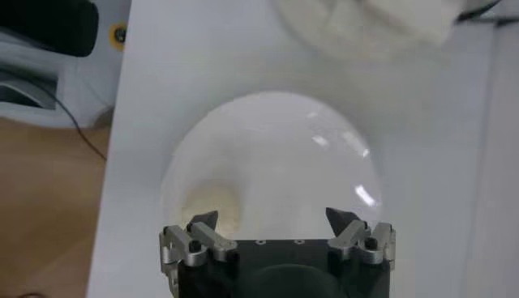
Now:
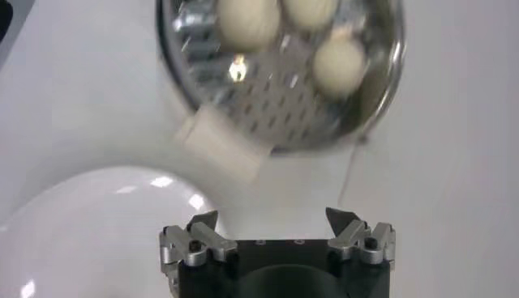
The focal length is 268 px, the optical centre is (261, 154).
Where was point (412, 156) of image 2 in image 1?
out of view
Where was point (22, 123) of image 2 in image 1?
[156, 69]
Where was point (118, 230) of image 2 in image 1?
[262, 165]
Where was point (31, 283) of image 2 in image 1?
hidden
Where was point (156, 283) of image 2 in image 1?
[308, 217]
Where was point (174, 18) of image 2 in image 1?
out of view
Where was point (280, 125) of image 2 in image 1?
out of view
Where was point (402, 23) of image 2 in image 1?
out of view
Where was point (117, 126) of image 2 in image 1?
[239, 58]
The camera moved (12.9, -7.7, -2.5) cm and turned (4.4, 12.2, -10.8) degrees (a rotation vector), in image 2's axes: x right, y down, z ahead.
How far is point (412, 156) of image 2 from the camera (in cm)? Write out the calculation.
Match in image 1: out of view, so can't triangulate
Estimated depth ≈ 63.3 cm
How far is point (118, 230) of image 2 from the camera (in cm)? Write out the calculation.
Match in image 1: (262, 165)
Lens distortion: small
With the camera's turn undone = (262, 165) rotated by (-4.4, -12.2, 10.8) degrees = (200, 181)
Disparity in x = 200 - 118 = 82 px
Pixels from centre = 200 - 261 = -61 px
Depth = (focal length · move right - pixels from centre · move ahead) / disparity = (268 · 12.9 - (-61) · (-2.5)) / 82 = (3457.2 - 152.5) / 82 = 3304.7 / 82 = 40.3 cm
